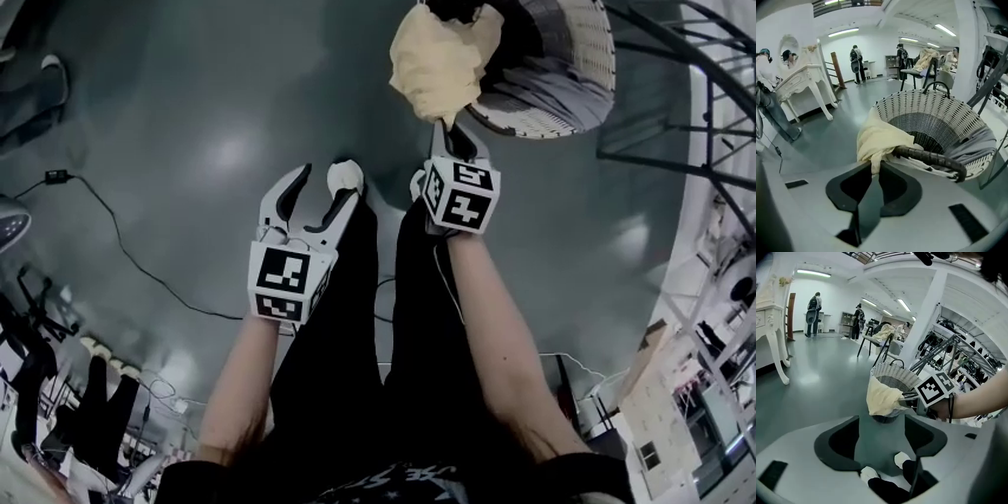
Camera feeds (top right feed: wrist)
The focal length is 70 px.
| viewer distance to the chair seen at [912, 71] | 0.783 meters |
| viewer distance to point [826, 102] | 1.108 meters |
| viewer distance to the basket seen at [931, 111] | 0.393 meters |
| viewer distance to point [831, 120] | 0.948 meters |
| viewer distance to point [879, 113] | 0.330 meters |
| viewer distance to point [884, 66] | 3.155 meters |
